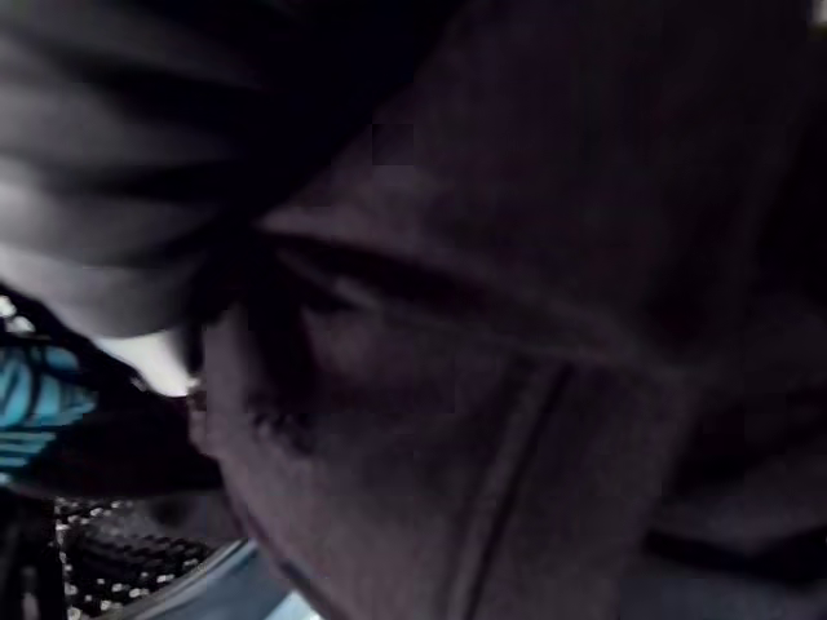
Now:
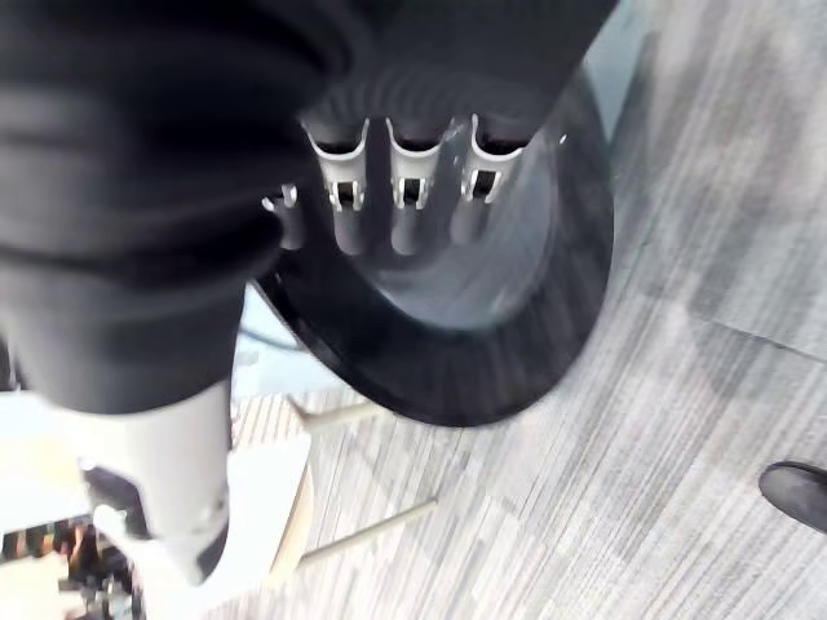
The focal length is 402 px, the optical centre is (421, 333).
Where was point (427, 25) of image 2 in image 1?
moved
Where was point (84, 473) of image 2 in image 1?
out of view
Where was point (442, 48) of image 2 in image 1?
moved
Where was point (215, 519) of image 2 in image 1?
out of view
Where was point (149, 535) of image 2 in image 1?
out of view
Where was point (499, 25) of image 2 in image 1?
on the gripper
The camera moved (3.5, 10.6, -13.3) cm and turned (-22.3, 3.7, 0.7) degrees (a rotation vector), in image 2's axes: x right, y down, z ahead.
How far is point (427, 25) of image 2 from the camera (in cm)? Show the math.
In image 1: it moved, so can't triangulate
Depth by eye ≈ 4.6 cm
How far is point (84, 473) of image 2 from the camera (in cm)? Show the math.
In image 1: out of view, so can't triangulate
Depth by eye ≈ 42.5 cm
